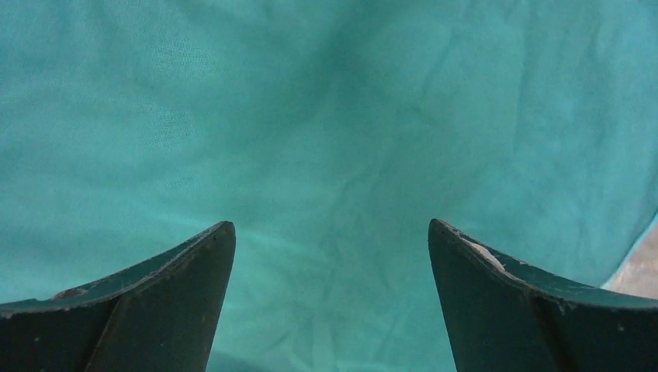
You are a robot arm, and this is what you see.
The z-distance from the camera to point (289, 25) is 17 centimeters.
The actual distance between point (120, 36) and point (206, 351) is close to 15 centimeters.
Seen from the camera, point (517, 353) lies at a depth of 8 centimeters.
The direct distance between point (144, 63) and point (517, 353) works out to 19 centimeters.
